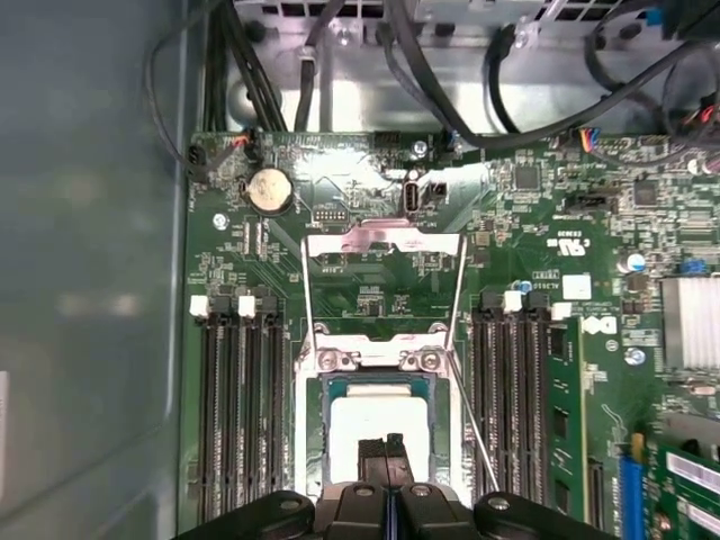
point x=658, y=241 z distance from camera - 21 cm
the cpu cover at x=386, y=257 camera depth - 21 cm
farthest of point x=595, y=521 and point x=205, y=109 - Point x=205, y=109
